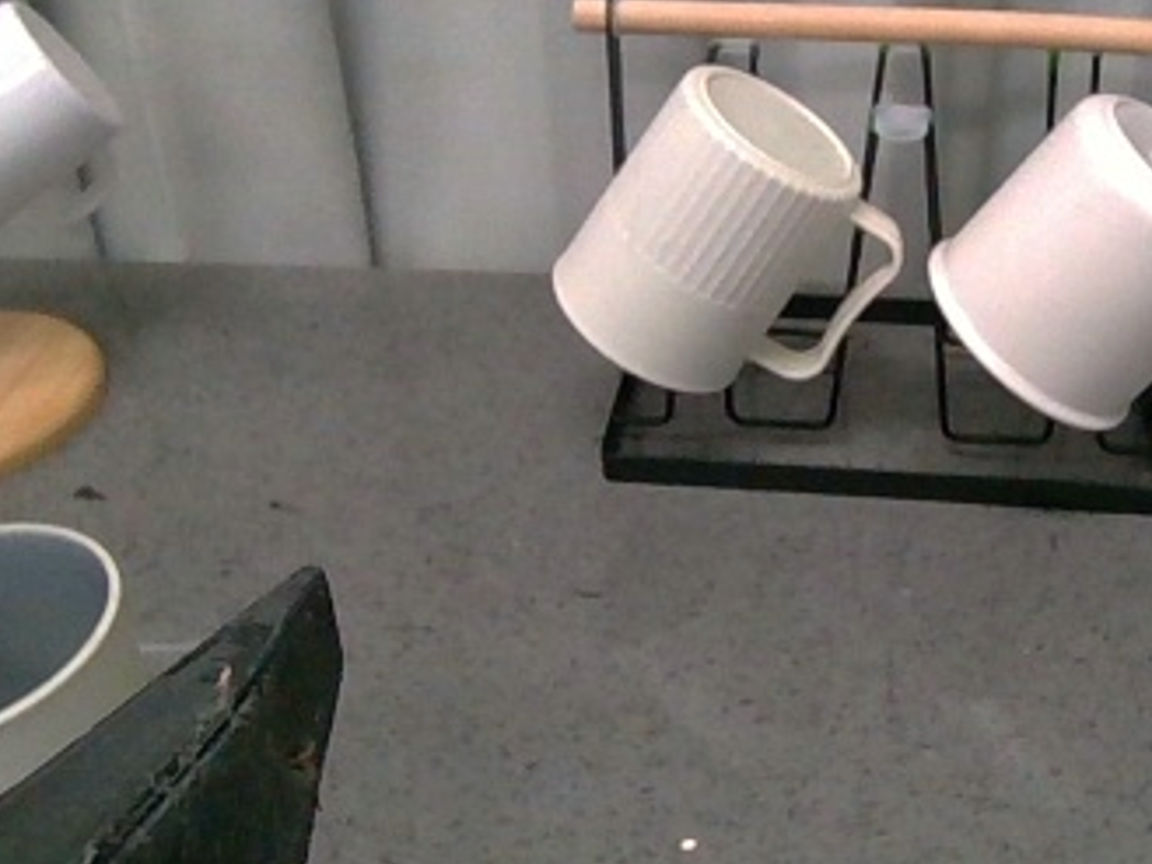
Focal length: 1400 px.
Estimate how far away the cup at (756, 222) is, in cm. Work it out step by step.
Real span ≈ 11.5 cm
Edge pixels: (646, 381), (824, 125)
Span in the image = √((824 − 646)² + (381 − 125)²) = 312 px
Depth = focal length × real span ÷ span in the image = 1400 × 11.5 ÷ 312 = 51.6 cm
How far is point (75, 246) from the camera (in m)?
0.72
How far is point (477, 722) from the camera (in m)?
0.45
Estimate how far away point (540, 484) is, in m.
0.56
